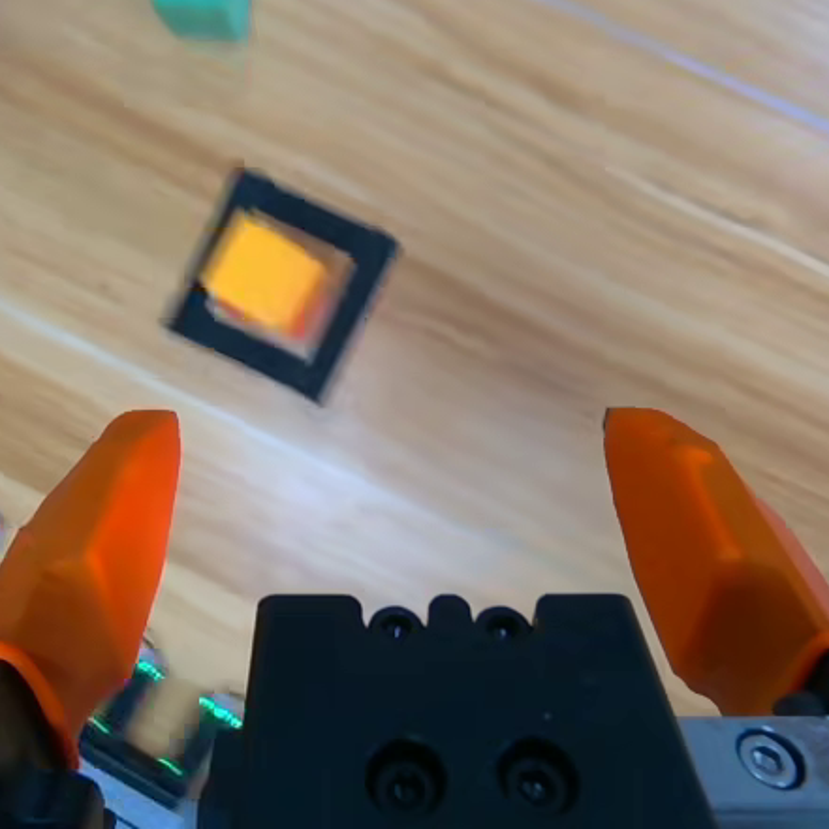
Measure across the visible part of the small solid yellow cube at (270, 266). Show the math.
Real size ≈ 4.2 cm
Endpoints: (242, 319), (286, 238)
Apparent size = √((286 - 242)² + (319 - 238)²) = 92 px
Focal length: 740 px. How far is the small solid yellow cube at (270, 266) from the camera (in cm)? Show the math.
Distance from the camera = focal length × real size / apparent size = 740 × 4.2 / 92 = 33.8 cm
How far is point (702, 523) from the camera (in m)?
0.11
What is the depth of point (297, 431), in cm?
41.7
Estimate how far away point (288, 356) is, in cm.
41.5
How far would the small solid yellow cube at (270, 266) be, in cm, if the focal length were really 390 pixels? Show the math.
Distance from the camera = focal length × real size / apparent size = 390 × 4.2 / 92 = 17.8 cm
